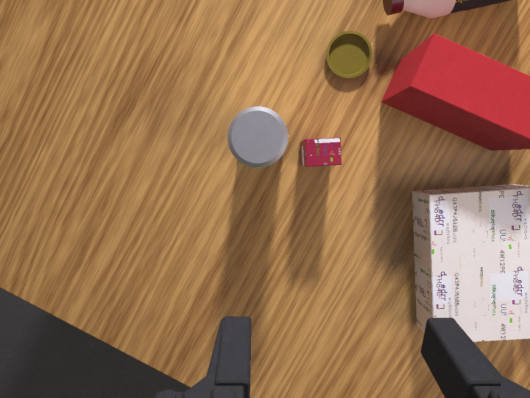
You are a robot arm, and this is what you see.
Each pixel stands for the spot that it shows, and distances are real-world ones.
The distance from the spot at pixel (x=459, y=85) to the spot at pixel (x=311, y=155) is 150 millimeters.
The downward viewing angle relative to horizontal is 84 deg.
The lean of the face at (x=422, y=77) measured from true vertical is 90 deg.
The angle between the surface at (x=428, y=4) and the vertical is 32 deg.
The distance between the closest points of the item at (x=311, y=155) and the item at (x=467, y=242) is 103 millimeters.
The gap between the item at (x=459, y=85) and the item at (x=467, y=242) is 41 millimeters.
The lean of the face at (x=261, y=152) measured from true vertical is 90 deg.
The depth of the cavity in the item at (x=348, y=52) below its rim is 6 millimeters.
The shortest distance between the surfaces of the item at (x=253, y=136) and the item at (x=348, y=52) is 90 millimeters.
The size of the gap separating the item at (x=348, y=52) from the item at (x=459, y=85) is 31 millimeters.
